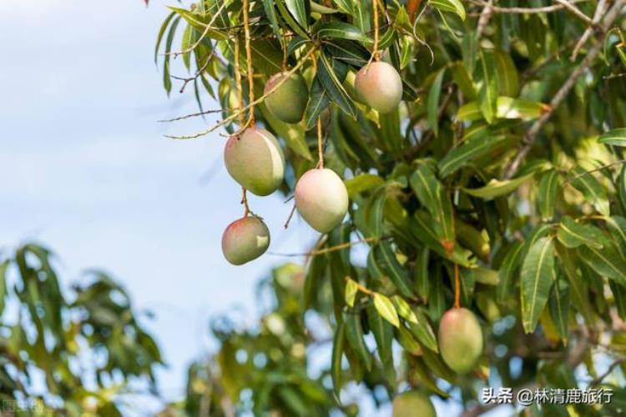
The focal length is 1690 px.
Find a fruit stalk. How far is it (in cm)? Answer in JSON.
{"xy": [239, 82], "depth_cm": 238.7}
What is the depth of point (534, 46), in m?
3.74
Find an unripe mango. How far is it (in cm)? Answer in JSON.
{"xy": [255, 161], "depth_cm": 236.7}
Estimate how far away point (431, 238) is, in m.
3.24
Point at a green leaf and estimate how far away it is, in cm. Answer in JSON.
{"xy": [536, 281], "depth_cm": 307.7}
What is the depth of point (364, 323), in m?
3.32
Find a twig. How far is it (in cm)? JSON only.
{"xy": [249, 105], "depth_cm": 234.5}
